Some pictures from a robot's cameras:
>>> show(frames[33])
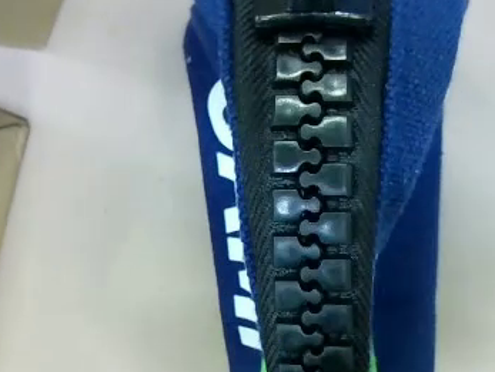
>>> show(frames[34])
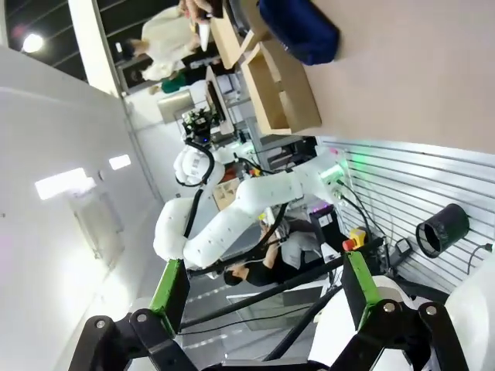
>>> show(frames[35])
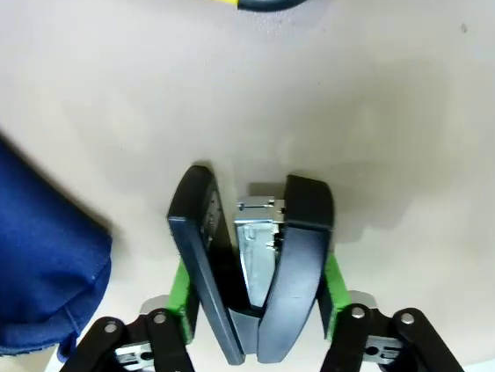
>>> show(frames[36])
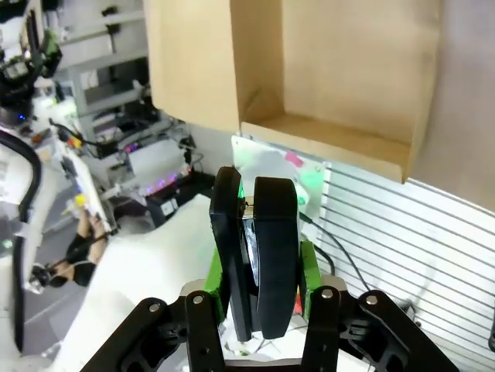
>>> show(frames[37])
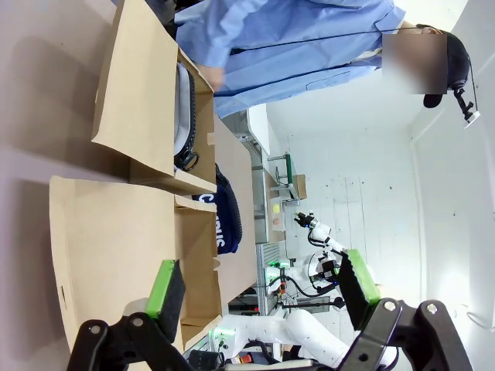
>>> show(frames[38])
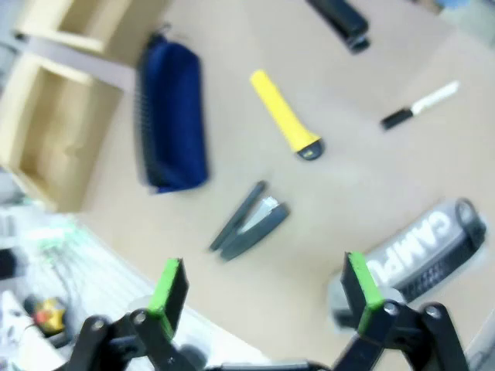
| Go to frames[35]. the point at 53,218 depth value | 0.135 m |
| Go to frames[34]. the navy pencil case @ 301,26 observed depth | 0.465 m |
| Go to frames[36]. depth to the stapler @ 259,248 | 0.115 m |
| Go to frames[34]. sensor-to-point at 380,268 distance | 0.780 m |
